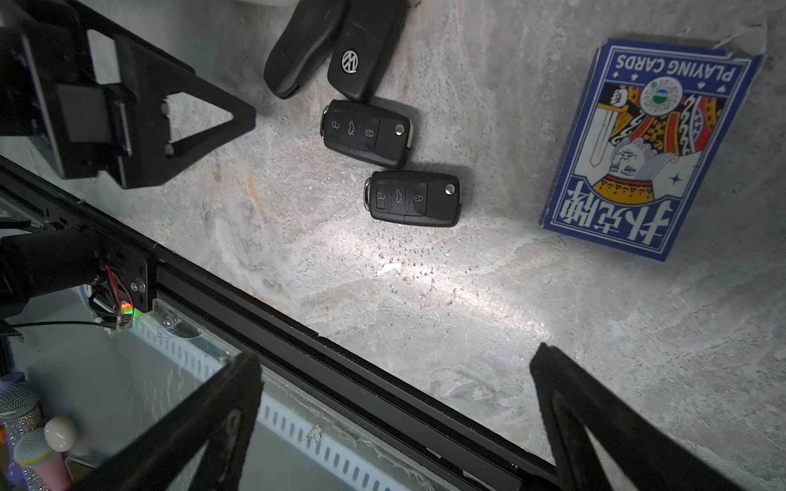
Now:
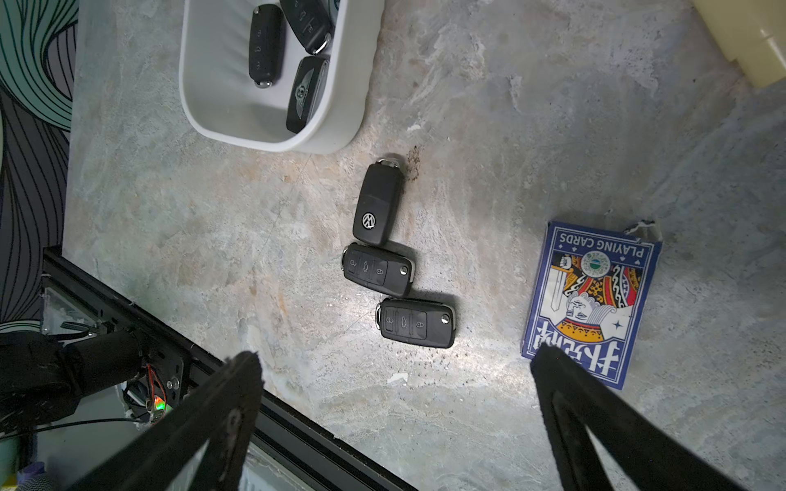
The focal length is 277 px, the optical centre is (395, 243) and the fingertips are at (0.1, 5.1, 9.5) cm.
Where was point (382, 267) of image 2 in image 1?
[372, 126]
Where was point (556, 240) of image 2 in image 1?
[610, 67]
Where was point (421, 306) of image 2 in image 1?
[421, 176]
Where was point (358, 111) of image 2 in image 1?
out of view
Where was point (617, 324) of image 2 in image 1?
[676, 177]
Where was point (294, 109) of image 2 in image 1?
out of view
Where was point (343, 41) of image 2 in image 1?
out of view
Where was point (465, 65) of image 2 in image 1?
out of view
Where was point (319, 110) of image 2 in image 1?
out of view
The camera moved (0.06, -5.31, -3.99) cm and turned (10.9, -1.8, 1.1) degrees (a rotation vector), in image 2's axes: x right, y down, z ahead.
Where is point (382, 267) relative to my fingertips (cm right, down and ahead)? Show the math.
Same point in image 1: (372, 126)
Lens distortion: small, but non-square pixels can throw off triangulation
Estimated depth ≈ 23.2 cm
Right of the camera ≈ -1.1 cm
Down from the camera ≈ 1.8 cm
Offset = (right, down, depth) - fingertips = (-1.1, 1.8, 23.2) - (0.1, 5.1, 9.5) = (-1.2, -3.3, 13.7) cm
Between the fingers? no
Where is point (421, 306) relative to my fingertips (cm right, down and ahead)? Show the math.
Same point in image 1: (421, 176)
Lens distortion: small, but non-square pixels can throw off triangulation
Estimated depth ≈ 22.1 cm
Right of the camera ≈ 2.1 cm
Down from the camera ≈ 4.6 cm
Offset = (right, down, depth) - fingertips = (2.1, 4.6, 22.1) - (0.1, 5.1, 9.5) = (2.0, -0.5, 12.6) cm
Between the fingers? no
